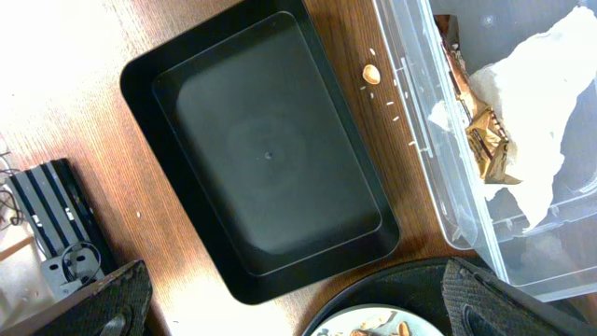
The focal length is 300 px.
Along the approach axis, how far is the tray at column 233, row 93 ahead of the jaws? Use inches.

About 9.7 inches.

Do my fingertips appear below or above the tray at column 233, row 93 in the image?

In the image, the fingertips are below the tray at column 233, row 93.

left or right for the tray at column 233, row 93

From what I can see, left.

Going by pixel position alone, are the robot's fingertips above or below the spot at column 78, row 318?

The robot's fingertips appear above the spot at column 78, row 318 in the frame.

